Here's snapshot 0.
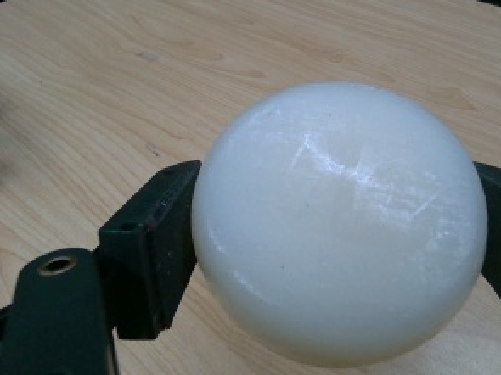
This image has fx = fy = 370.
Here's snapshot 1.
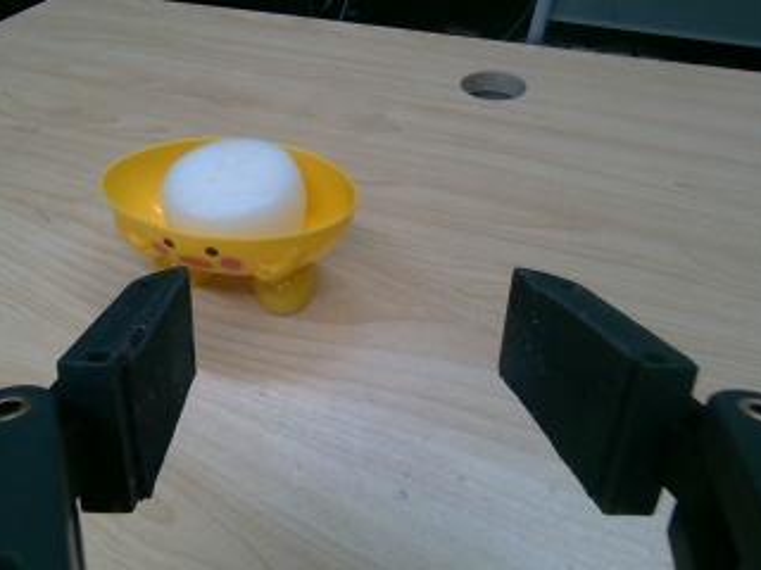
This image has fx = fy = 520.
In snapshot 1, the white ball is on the left.
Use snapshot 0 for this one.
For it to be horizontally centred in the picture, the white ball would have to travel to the left.
